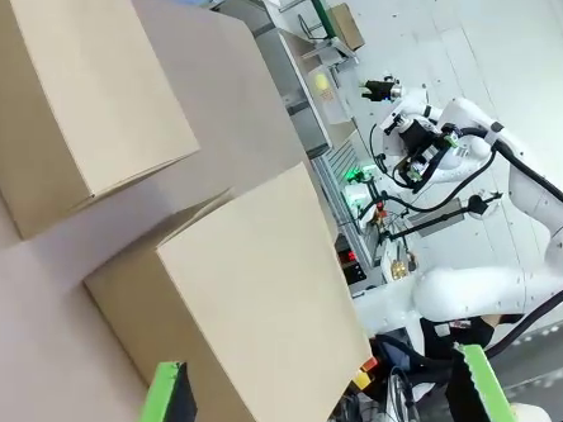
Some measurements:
Of the surface at (99, 390) and the surface at (255, 108), the camera is closer to the surface at (99, 390).
The surface at (289, 222) appears at a camera distance of 48.3 cm.
The depth of the surface at (29, 197) is 30.1 cm.
Between the surface at (126, 371) and the surface at (540, 10), the one that lies farther from the camera is the surface at (540, 10).
